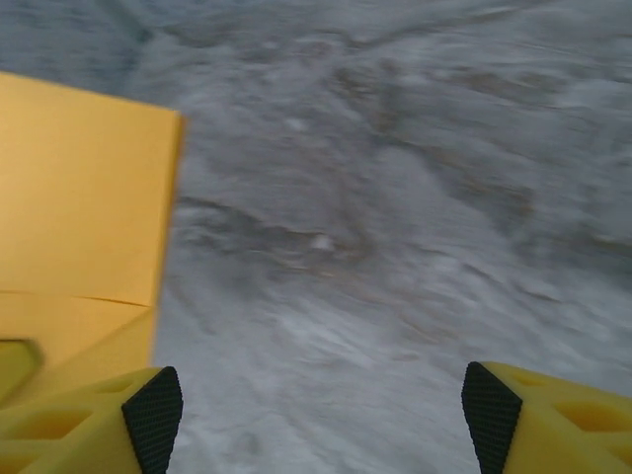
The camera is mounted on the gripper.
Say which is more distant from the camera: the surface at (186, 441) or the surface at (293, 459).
The surface at (186, 441)
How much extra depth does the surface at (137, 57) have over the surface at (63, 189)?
26.2 inches
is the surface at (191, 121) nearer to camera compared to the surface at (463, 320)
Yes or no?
No
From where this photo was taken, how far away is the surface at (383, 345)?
14.0 inches
